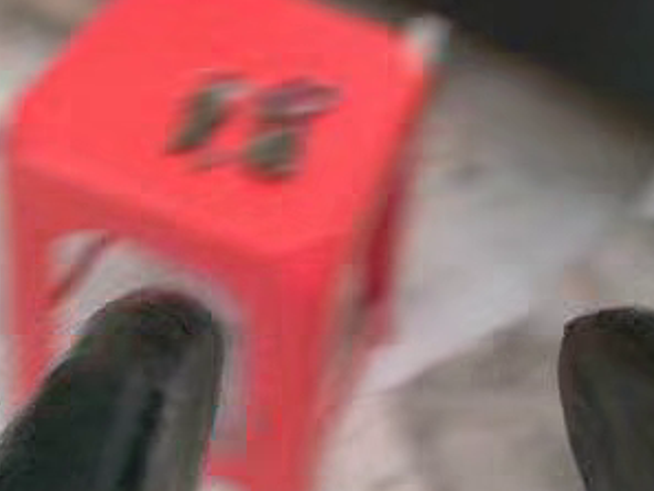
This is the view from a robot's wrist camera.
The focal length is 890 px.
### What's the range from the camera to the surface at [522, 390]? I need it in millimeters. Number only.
1057

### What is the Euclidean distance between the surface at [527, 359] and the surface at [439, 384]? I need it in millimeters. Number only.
123

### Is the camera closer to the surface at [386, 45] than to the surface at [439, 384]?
yes

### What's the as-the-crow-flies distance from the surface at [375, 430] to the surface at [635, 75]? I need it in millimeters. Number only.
504

